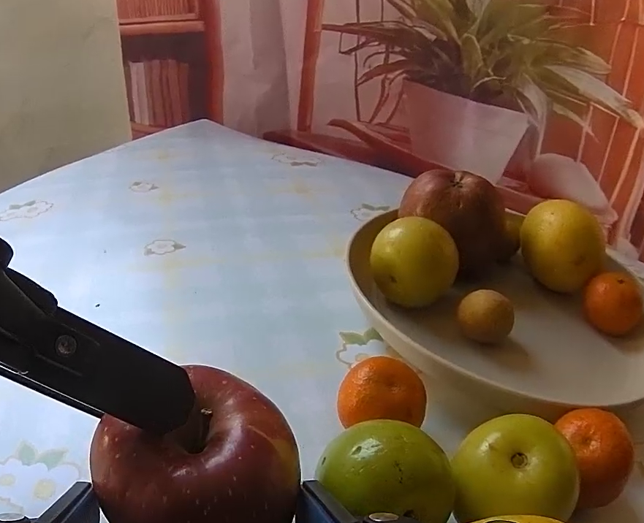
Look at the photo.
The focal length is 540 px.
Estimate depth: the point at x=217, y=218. 38.4 centimetres.
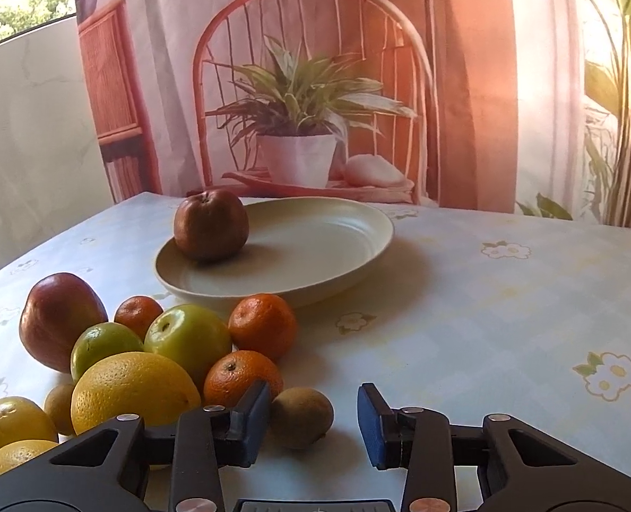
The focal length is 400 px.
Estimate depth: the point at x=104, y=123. 75.3 centimetres.
